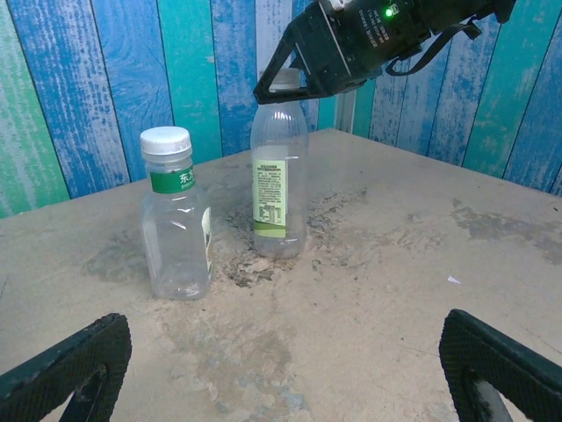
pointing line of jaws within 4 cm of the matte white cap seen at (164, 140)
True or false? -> false
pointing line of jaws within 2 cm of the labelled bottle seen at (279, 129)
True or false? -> true
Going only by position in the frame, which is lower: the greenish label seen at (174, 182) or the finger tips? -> the finger tips
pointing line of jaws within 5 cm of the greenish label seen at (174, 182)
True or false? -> false
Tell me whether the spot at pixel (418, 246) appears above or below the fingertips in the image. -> above
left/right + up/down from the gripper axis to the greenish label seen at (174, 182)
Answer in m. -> left 0.092 m, down 0.035 m
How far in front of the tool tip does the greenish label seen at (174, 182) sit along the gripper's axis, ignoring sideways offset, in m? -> 0.194 m
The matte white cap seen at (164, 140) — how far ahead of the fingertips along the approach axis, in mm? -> 194 mm
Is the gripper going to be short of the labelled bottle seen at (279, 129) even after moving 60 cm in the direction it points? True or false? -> false
